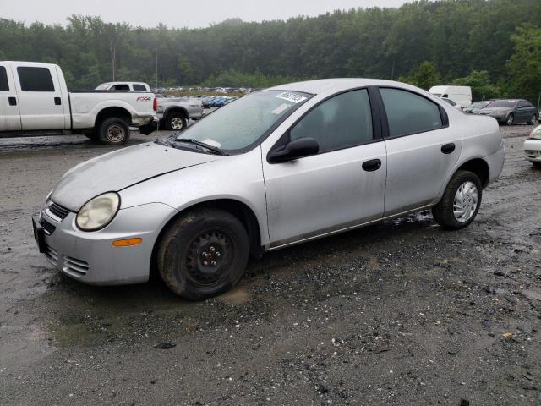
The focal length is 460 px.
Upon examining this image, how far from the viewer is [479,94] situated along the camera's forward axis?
186 ft

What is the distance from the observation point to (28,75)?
10.9 metres

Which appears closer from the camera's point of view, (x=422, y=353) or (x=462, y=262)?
(x=422, y=353)

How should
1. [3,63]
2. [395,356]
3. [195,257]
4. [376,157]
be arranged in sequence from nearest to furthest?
[395,356]
[195,257]
[376,157]
[3,63]

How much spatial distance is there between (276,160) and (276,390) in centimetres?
174

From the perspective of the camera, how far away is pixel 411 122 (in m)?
4.45

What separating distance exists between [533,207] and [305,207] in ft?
13.5

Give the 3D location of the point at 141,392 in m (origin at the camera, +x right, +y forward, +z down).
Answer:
(-0.68, 2.44, 1.01)

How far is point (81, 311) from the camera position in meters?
3.26

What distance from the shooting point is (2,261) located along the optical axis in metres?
4.12

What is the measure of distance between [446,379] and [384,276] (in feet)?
4.57

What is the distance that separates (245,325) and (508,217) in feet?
13.5

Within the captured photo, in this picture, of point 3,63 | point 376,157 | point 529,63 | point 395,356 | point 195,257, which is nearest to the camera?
point 395,356

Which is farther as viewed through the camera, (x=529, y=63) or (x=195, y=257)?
(x=529, y=63)

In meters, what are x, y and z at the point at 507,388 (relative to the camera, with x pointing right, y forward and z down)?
(1.28, 2.48, 1.00)

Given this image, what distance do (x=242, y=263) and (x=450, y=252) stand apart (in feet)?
7.12

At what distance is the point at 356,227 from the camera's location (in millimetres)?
4156

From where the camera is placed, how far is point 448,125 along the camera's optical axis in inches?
185

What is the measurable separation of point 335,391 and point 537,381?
1136 millimetres

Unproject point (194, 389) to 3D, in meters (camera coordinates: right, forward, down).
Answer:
(-0.41, 2.47, 1.00)

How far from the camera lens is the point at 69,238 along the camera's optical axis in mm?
3129

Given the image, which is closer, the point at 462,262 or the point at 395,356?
the point at 395,356

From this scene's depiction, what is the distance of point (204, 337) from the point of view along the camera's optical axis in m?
2.97
